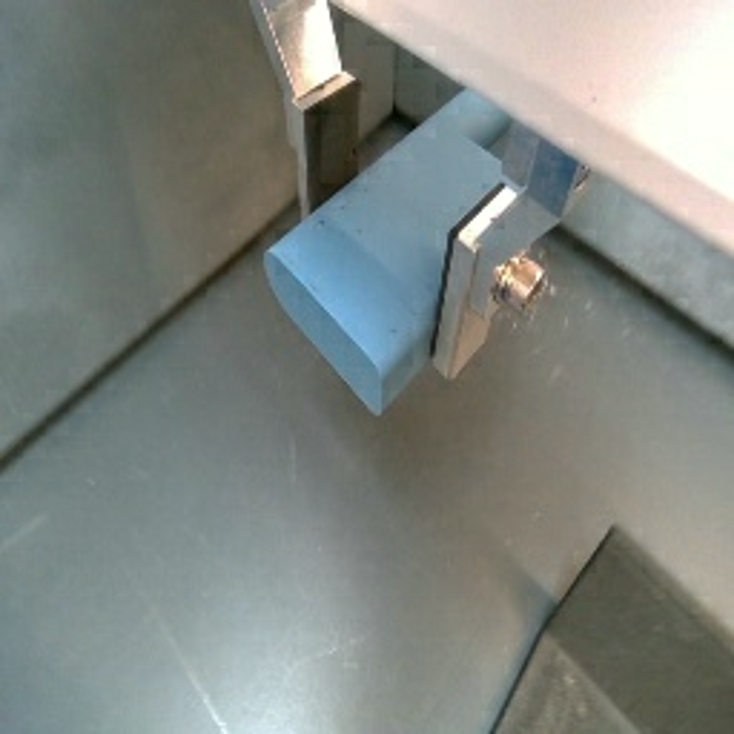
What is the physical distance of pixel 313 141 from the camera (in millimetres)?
145

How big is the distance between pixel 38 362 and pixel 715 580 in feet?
1.001

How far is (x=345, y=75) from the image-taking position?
14.4 cm

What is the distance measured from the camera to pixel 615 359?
230mm

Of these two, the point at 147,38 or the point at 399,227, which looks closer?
the point at 399,227

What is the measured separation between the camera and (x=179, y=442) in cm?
21.2

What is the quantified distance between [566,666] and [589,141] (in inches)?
6.09

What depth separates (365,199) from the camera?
15.2cm

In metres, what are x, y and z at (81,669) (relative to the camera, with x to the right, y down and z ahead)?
(-0.108, 0.087, 0.173)

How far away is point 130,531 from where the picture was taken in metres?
0.195

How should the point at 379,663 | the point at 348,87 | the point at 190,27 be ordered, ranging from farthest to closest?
the point at 190,27
the point at 379,663
the point at 348,87

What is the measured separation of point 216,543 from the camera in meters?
0.193

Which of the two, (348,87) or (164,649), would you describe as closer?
(348,87)

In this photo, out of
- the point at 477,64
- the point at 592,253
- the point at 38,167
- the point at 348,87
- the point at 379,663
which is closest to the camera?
the point at 477,64

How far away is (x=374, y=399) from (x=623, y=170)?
0.082 m

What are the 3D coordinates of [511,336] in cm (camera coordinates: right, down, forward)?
(8.1, -1.3, 23.7)

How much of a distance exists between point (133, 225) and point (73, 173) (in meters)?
0.030

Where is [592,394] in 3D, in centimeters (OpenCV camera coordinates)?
(11.6, 0.9, 22.2)

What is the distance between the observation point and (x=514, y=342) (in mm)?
235

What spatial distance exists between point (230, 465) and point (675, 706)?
183 mm

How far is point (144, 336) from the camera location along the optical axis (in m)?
0.233

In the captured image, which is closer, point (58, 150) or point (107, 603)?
point (107, 603)

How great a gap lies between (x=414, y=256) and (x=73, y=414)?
182 millimetres
